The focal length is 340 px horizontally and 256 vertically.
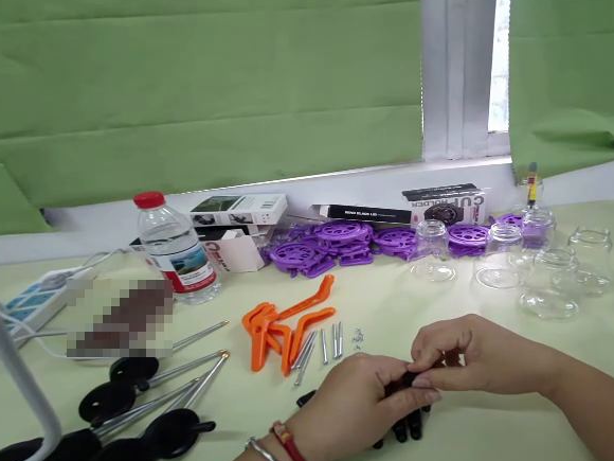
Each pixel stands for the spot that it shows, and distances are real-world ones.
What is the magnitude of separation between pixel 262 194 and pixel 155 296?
26.8cm

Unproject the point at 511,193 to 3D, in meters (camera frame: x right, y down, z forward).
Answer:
(0.415, -0.098, 0.618)

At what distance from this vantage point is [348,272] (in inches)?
22.45

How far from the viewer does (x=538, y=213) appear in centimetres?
58.7

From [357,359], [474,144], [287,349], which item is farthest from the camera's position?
[474,144]

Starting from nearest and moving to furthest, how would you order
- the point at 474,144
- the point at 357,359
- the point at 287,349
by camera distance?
the point at 357,359, the point at 287,349, the point at 474,144

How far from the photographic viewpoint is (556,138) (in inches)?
22.46

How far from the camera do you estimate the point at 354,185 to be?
0.651 m

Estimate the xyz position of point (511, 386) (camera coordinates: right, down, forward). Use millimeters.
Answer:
(158, 161, 252)

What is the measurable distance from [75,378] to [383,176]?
0.565 meters

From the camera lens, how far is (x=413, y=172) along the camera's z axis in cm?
62.8

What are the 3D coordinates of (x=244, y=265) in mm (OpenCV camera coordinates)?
(-100, 76, 621)

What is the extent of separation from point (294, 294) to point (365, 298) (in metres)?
0.111

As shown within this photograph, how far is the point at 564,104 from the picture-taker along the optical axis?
1.760 feet

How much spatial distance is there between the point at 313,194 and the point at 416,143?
0.241m

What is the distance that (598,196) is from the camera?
634 mm

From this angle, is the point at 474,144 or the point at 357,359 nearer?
the point at 357,359

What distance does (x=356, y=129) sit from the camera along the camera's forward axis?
1.988 feet

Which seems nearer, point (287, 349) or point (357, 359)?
point (357, 359)

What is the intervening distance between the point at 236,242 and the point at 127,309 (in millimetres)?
176

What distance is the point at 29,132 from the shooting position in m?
0.613

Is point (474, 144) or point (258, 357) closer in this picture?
point (258, 357)

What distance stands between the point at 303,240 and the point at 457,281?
0.301m
